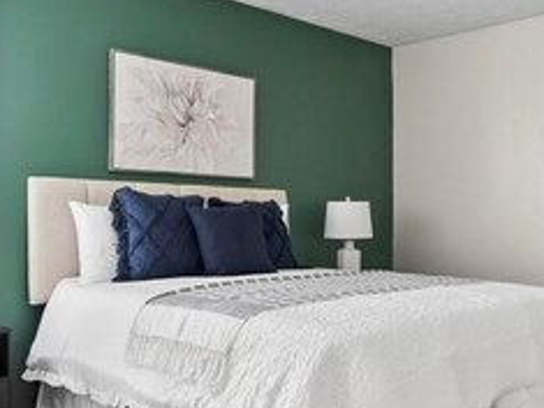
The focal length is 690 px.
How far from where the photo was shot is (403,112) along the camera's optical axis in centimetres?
551

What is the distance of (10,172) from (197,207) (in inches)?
36.0

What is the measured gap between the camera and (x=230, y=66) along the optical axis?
454 centimetres

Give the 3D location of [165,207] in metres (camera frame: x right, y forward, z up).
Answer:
(-0.52, 3.65, -0.02)

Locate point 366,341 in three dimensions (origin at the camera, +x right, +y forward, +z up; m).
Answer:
(0.30, 2.08, -0.42)

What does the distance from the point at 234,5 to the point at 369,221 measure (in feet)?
5.48

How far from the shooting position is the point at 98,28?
3.96 m

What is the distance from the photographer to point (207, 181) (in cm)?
441

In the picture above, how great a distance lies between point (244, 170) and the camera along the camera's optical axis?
14.9ft

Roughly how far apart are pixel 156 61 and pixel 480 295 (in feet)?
7.79

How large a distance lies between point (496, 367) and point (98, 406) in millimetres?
1775

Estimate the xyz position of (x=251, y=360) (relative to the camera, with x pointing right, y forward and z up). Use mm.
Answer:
(-56, 2296, -516)

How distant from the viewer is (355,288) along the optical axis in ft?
9.62

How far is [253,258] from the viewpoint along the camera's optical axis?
372 centimetres

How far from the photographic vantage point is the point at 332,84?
5.17m

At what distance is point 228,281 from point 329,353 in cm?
121

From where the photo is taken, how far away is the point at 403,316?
7.53 ft
